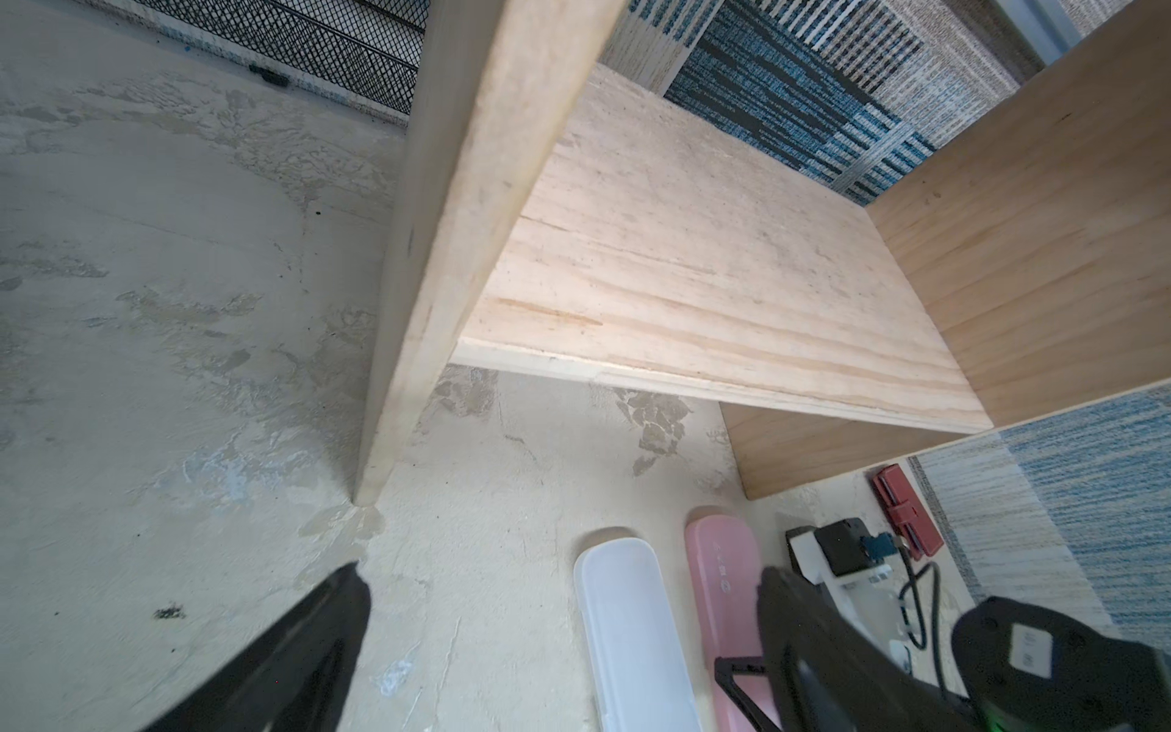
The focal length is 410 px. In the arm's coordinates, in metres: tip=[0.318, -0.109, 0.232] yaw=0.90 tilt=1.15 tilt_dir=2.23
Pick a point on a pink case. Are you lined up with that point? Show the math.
Pink case: at (726, 562)
Going straight down, the gripper lands at: (403, 636)
Gap right in the picture ~ 0.276 m
Gap up in the picture ~ 0.059 m
Picture right, in the arm's axes = (cos(yaw), sin(yaw)) = (cos(0.90), sin(0.90)) = (0.622, 0.783)
Picture up, in the arm's axes = (-sin(yaw), cos(yaw)) = (-0.783, 0.622)
Move = gap right * picture right + gap up * picture up = 0.276 * (0.622, 0.783) + 0.059 * (-0.783, 0.622) = (0.125, 0.253) m
New position = tip + move = (0.318, -0.109) + (0.125, 0.253) = (0.443, 0.144) m
Length of the move = sqrt(0.125**2 + 0.253**2) = 0.282 m
Lined up (within 0.02 m)? 0.282 >= 0.02, so no
